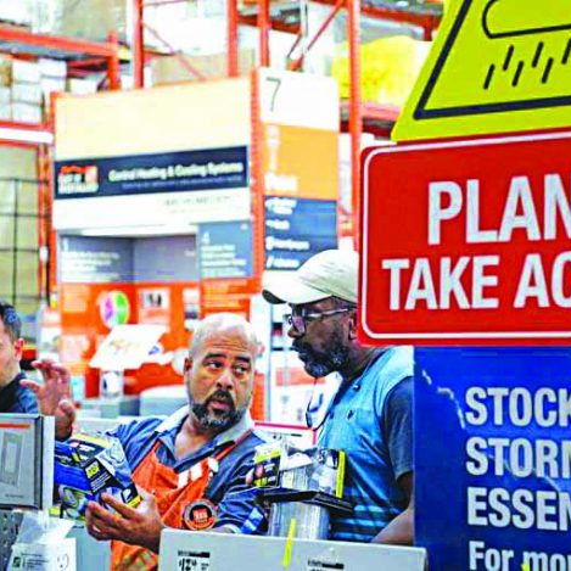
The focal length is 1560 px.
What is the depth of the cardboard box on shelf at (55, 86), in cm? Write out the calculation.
Edge pixels: (41, 84), (66, 84)
Physical size ≈ 21.3 cm
Apparent size = 66 − 41 = 25 px
Distance = focal length × physical size / apparent size = 1560 × 21.3 / 25 = 1329.1 cm
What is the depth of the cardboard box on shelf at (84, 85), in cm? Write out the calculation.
Edge pixels: (66, 85), (98, 87)
Physical size ≈ 28.6 cm
Apparent size = √((98 − 66)² + (87 − 85)²) = 32 px
Distance = focal length × physical size / apparent size = 1560 × 28.6 / 32 = 1394.2 cm
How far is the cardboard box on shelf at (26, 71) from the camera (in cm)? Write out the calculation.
Edge pixels: (11, 71), (41, 71)
Physical size ≈ 24.9 cm
Apparent size = 41 − 11 = 30 px
Distance = focal length × physical size / apparent size = 1560 × 24.9 / 30 = 1294.8 cm
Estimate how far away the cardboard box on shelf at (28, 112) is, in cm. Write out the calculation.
Edge pixels: (11, 111), (42, 115)
Physical size ≈ 26.1 cm
Apparent size = √((42 − 11)² + (115 − 111)²) = 31 px
Distance = focal length × physical size / apparent size = 1560 × 26.1 / 31 = 1313.4 cm
